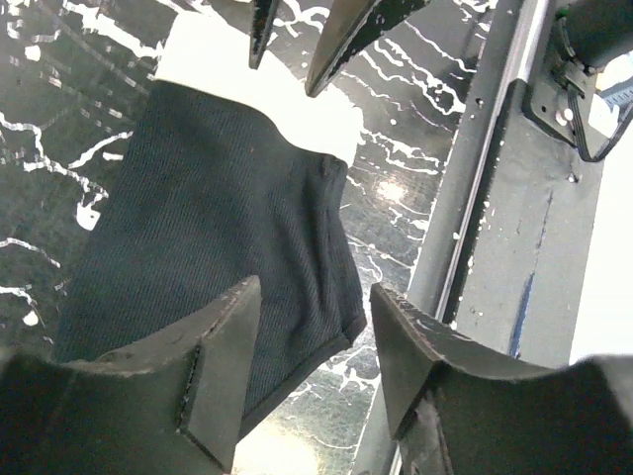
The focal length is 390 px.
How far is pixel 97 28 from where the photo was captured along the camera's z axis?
211 mm

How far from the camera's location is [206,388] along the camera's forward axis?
0.264 feet

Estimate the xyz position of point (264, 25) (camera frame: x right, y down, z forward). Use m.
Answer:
(-0.019, -0.079, 0.140)

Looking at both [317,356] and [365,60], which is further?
[365,60]

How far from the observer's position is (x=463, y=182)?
0.992ft

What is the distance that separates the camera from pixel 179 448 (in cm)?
6.8

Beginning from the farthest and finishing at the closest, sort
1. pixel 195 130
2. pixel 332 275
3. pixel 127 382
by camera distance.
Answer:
1. pixel 332 275
2. pixel 195 130
3. pixel 127 382

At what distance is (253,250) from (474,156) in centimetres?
19.7

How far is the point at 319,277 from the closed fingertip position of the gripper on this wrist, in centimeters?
9.5

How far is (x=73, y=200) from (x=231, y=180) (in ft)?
0.273

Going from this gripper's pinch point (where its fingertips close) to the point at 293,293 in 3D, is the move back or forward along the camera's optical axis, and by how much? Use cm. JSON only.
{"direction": "forward", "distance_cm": 8.6}

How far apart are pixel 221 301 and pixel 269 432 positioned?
0.139m

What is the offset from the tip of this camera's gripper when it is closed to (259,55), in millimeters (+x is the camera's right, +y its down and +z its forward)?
(-22, -95, 7)

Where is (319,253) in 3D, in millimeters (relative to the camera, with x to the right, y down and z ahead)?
(1, 8, 245)

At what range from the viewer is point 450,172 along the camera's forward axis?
11.60 inches

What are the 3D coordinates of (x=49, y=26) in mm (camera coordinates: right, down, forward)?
(-142, -114, 203)

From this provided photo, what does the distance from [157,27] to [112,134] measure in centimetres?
7.1

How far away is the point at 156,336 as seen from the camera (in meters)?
0.089

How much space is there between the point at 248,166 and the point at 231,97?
43 mm

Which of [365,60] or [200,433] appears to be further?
[365,60]

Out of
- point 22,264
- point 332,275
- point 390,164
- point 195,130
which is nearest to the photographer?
point 22,264

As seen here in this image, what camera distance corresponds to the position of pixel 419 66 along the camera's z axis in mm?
295

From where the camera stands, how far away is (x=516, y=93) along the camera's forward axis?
0.330m

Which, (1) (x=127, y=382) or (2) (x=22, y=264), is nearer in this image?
(1) (x=127, y=382)

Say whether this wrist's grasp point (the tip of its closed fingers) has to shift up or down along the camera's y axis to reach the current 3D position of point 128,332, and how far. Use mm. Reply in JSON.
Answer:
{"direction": "down", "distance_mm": 28}

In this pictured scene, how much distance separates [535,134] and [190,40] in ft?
0.937

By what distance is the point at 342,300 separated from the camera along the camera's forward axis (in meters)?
0.248
